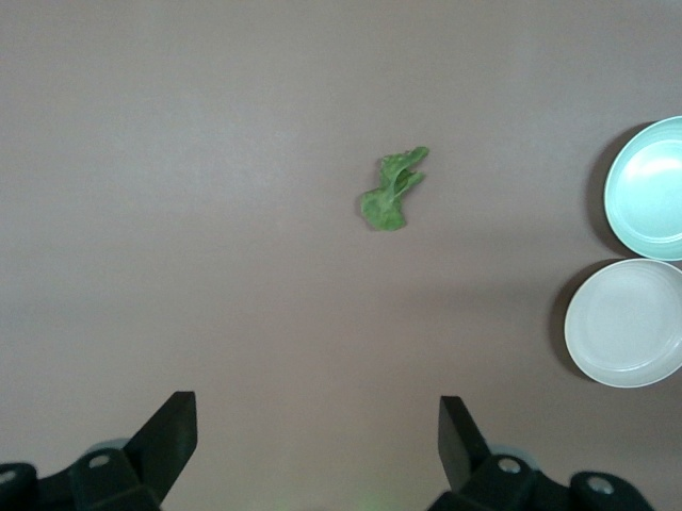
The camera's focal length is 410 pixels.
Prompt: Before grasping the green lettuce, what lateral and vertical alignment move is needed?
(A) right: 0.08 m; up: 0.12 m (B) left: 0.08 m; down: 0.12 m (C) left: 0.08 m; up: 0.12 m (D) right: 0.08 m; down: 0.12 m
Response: (A) right: 0.08 m; up: 0.12 m

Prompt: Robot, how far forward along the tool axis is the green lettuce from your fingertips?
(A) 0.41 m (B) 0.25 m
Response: (A) 0.41 m

